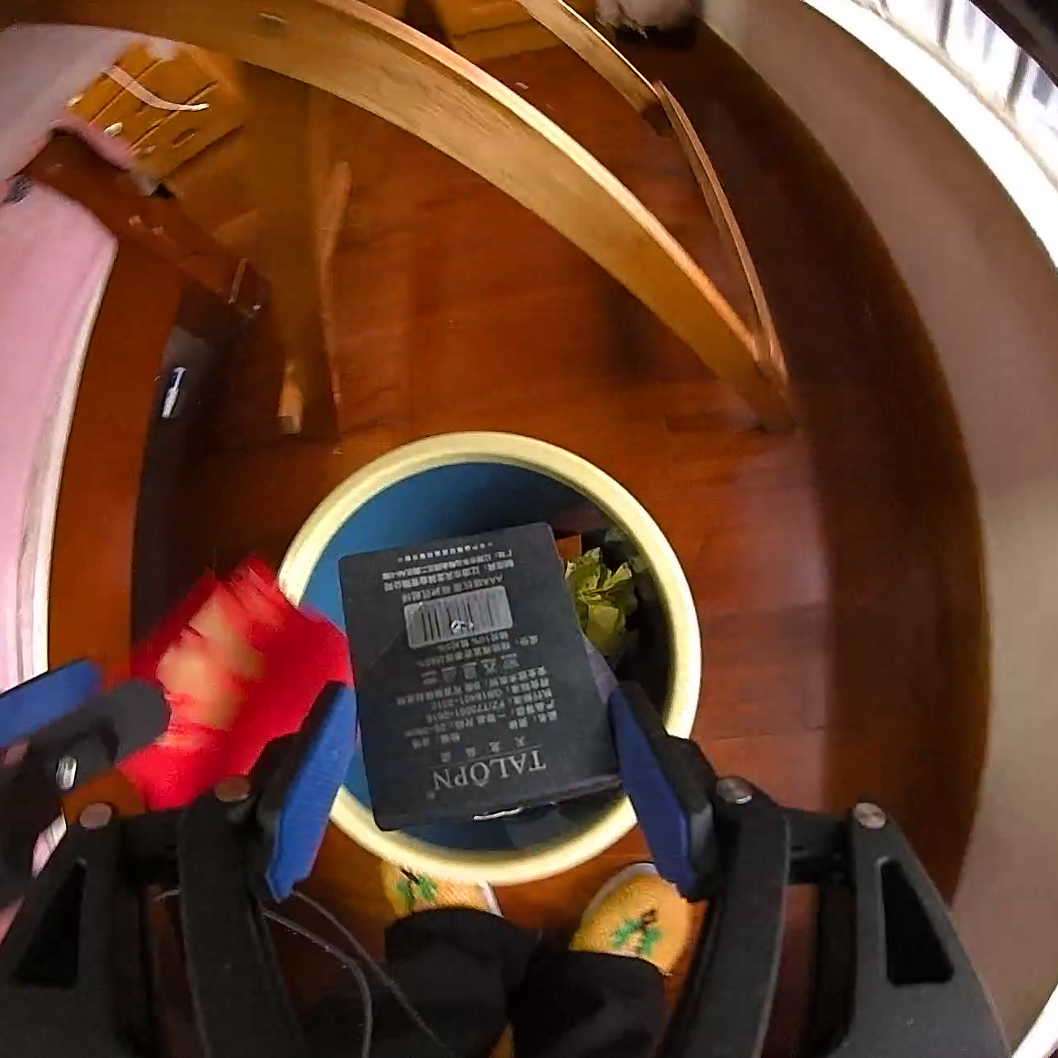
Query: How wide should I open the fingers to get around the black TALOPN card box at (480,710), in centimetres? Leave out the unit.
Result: 5.7
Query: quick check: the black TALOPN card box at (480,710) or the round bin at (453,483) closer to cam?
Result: black TALOPN card box
